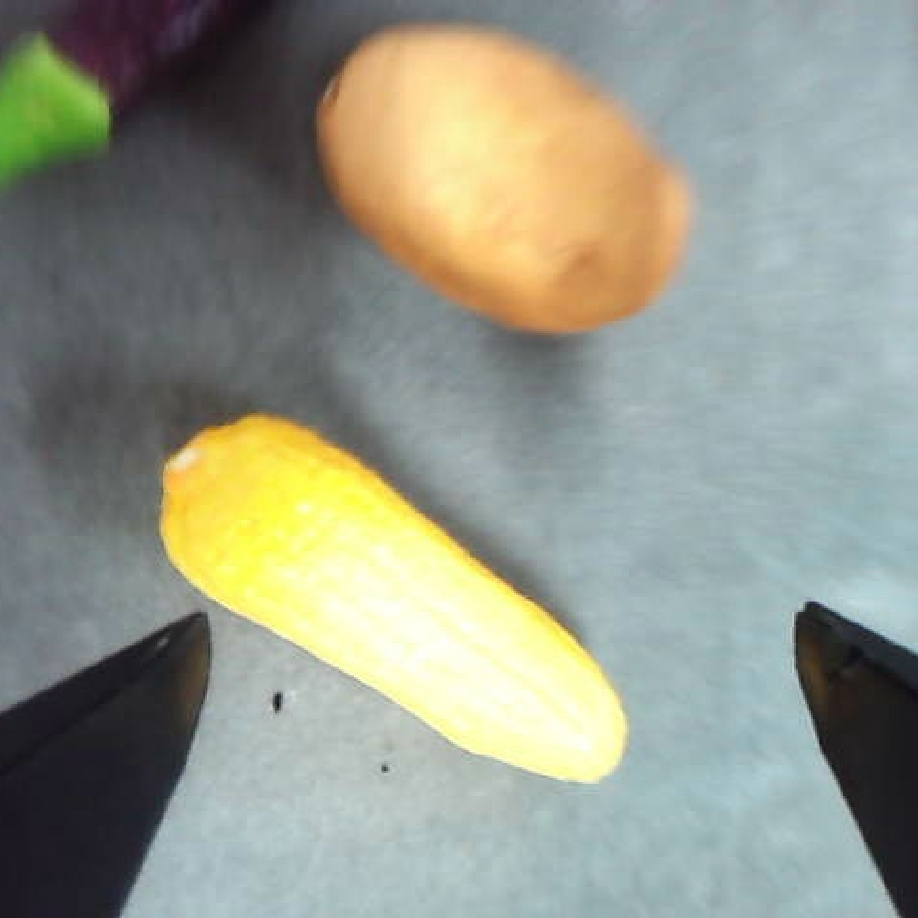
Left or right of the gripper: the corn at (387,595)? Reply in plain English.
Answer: Relative to my fingers, the corn at (387,595) is on my left.
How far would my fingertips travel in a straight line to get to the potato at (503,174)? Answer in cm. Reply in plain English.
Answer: The potato at (503,174) is located 10.2 cm from the end effector's fingertips.
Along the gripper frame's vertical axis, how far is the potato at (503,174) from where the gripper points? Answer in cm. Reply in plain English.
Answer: The up/down move of the end effector in its own frame that lines it up with the potato at (503,174) is 6.4 cm up.
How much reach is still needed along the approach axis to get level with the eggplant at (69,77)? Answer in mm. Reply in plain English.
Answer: Projected onto the approach axis, the distance from the fingertips to the eggplant at (69,77) comes to 79 mm.
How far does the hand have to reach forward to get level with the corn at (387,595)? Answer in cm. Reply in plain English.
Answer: The axial distance from the jaws to the corn at (387,595) is 4.9 cm.
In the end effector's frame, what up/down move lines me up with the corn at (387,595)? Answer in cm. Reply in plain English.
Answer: The gripper's vertical error to the corn at (387,595), expressed in its own frame, is 2.0 cm down.
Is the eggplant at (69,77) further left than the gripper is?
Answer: yes
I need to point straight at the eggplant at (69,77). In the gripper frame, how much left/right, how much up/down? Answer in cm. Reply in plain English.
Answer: The in-plane displacement from the gripper axis to the eggplant at (69,77) amounts to 8.9 cm left and 8.3 cm up.
